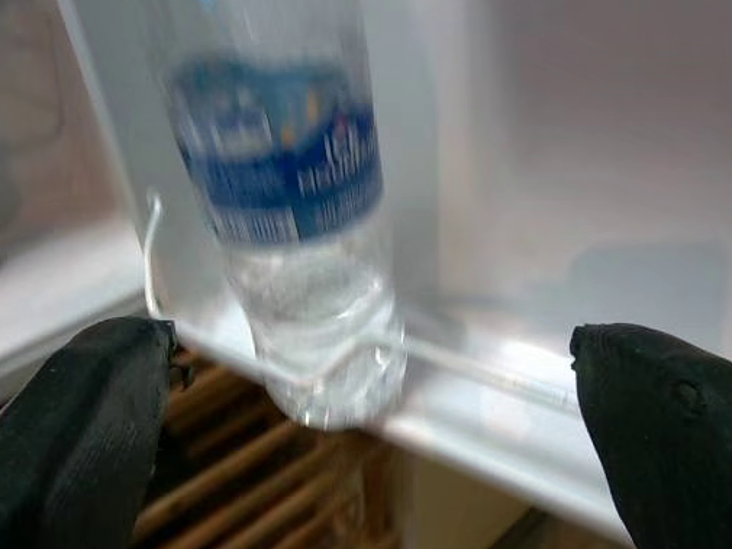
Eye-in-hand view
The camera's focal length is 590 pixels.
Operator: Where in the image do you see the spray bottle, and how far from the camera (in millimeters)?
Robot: Not in the image.
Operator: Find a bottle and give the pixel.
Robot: (x=290, y=187)
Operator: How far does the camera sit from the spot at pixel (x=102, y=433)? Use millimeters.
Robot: 68mm.
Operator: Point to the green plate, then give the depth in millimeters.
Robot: No green plate visible.
